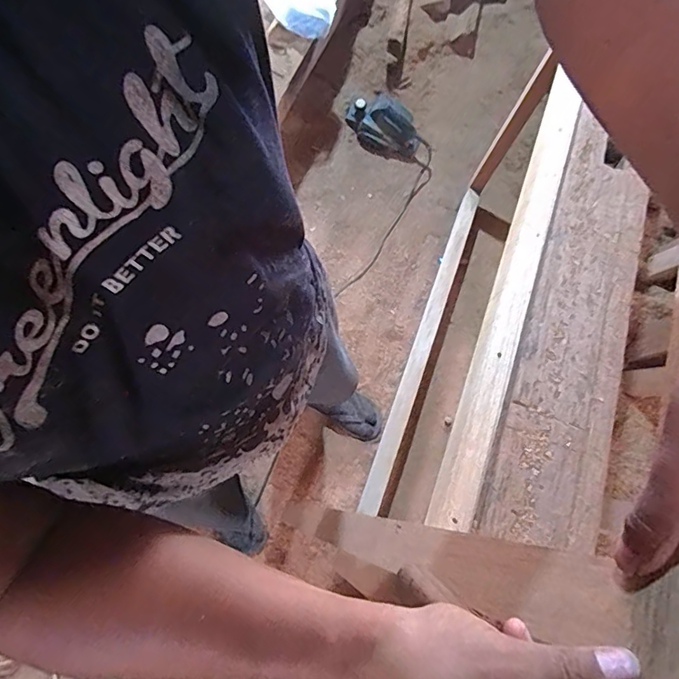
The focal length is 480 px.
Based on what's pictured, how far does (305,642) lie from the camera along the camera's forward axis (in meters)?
0.272

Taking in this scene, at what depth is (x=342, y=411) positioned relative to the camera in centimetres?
135.0

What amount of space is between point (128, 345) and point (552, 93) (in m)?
0.990

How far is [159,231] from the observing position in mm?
236

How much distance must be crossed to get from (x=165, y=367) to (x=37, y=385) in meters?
0.084

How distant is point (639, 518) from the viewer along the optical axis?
24.2 centimetres

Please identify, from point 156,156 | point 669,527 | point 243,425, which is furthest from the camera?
point 243,425

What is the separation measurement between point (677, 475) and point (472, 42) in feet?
6.278

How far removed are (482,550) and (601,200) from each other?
22.91 inches

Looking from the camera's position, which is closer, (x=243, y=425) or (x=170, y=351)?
(x=170, y=351)

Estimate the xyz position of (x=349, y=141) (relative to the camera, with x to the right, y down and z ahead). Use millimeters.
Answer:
(37, -691, 1692)

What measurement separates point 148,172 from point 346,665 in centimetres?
26.5

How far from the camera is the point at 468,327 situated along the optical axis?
4.895 ft

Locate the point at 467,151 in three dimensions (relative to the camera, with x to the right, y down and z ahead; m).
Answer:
(0.454, -0.666, 1.719)

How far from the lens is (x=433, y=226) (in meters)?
1.620

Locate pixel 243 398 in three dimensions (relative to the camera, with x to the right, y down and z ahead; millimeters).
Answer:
(-71, 44, 360)

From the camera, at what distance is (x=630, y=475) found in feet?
3.453

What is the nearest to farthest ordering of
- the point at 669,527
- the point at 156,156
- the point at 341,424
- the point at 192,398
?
the point at 156,156, the point at 669,527, the point at 192,398, the point at 341,424

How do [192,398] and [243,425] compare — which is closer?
[192,398]

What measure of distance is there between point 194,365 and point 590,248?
608 mm

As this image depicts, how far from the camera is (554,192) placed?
75.4 centimetres

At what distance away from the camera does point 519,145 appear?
5.262 ft
